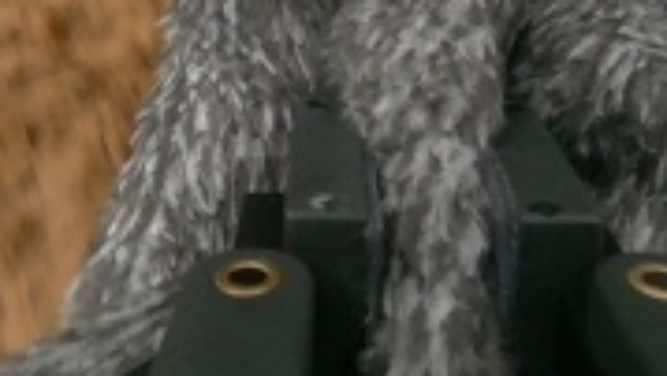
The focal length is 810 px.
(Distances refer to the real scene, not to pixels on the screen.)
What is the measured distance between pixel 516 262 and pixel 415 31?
0.030 meters

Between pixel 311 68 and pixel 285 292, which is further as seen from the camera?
pixel 311 68

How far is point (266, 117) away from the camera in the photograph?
0.333ft

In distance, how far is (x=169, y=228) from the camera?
97 millimetres

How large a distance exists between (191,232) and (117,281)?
0.40 inches

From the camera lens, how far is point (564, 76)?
0.106 meters

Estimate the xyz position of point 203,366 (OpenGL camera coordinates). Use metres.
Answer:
(-0.010, -0.013, -0.061)

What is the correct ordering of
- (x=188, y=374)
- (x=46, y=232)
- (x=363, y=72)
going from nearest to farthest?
(x=188, y=374) → (x=363, y=72) → (x=46, y=232)

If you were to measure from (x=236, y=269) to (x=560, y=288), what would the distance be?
0.031 metres

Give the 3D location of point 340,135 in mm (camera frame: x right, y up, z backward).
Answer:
(1, 6, -90)

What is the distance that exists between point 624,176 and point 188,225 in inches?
2.33

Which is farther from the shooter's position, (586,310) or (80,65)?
(80,65)

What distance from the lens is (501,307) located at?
82mm

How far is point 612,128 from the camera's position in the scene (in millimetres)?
106

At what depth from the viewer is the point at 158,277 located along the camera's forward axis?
0.096m

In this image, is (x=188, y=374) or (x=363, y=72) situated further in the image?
(x=363, y=72)

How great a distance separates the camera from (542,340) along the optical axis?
0.263 feet

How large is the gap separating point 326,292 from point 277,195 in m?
0.016

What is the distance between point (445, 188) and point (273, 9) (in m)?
0.038

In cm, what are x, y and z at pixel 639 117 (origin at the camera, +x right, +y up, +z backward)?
(4.0, 0.9, -10.5)

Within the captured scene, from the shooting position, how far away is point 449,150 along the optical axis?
86mm

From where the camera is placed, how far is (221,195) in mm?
97

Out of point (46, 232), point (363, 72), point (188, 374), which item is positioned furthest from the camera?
point (46, 232)
